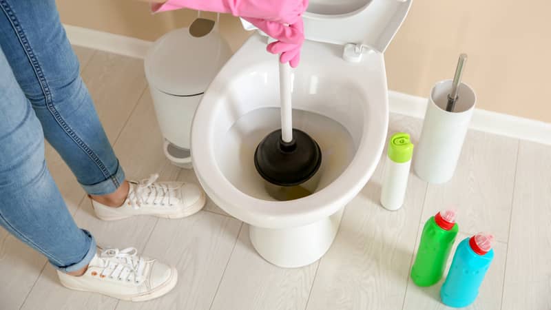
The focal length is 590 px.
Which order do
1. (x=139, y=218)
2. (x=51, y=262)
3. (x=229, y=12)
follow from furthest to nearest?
(x=139, y=218) → (x=51, y=262) → (x=229, y=12)

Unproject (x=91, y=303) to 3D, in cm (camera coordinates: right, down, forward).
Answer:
(-42, 34, 136)

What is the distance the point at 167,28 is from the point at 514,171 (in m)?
1.00

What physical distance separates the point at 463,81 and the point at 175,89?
2.31 ft

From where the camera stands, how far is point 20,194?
96 centimetres

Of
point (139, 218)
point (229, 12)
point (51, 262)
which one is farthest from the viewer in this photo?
point (139, 218)

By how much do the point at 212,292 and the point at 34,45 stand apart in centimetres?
67

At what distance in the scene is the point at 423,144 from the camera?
1.41 meters

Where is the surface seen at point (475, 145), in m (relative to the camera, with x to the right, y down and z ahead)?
(0.53, -0.02, 1.55)

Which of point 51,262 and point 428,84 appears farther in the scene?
point 428,84

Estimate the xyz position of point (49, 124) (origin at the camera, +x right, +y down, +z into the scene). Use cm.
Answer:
(-43, -6, 113)

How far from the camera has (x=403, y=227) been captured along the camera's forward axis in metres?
1.42

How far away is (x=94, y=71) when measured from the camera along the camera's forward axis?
5.86ft

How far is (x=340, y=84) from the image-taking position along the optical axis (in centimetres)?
118

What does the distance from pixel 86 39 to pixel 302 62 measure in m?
0.90

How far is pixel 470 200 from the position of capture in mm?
1456

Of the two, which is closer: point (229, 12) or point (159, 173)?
point (229, 12)

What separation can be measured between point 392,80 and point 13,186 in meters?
0.97

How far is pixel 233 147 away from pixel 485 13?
24.5 inches

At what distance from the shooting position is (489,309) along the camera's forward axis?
1.29 meters

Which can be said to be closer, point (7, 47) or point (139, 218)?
point (7, 47)

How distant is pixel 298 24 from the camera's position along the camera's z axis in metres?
0.97

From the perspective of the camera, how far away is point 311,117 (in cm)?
129
